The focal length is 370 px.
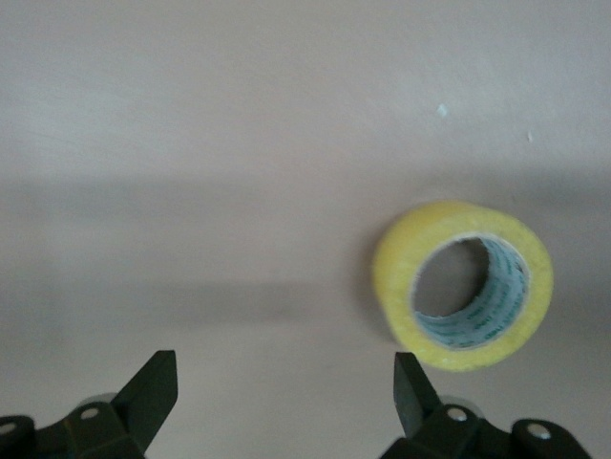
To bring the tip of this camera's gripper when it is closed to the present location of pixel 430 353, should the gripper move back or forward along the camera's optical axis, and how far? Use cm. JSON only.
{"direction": "forward", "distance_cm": 7.8}

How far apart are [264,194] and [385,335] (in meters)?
0.144

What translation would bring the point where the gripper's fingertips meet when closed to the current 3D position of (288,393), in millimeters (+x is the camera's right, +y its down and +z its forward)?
(-6, 69, 139)

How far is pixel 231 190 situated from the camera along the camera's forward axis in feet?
0.875

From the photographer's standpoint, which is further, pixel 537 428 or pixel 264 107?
pixel 264 107

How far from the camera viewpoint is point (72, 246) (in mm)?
274

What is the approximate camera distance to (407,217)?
26.0cm

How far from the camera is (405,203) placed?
0.270 m

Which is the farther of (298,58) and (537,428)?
(298,58)

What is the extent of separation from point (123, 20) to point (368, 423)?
1.154 ft

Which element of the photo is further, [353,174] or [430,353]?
[353,174]

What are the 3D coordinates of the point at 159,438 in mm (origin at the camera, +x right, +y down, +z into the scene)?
(-126, 173, 311)

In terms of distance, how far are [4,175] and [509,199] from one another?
36.5cm

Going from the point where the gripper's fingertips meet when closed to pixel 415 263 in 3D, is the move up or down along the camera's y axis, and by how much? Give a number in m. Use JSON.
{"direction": "up", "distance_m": 0.044}

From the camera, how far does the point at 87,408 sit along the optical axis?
10.6 centimetres

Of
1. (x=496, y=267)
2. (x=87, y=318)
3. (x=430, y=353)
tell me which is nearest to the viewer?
(x=430, y=353)

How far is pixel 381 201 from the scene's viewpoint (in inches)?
10.60

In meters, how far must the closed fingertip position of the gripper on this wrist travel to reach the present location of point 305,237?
0.125

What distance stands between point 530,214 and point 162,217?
10.67 inches

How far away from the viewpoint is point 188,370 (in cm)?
29.7

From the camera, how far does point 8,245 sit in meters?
0.273

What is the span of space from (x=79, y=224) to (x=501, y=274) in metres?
0.306

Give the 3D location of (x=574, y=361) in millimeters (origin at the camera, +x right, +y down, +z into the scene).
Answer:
(217, 105, 299)

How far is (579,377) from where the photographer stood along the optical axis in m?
0.302

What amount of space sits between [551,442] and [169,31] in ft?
0.935

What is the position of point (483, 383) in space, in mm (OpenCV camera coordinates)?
(144, 124, 303)

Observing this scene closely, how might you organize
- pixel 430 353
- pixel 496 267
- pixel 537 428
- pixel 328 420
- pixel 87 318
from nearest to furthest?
pixel 537 428
pixel 430 353
pixel 496 267
pixel 87 318
pixel 328 420
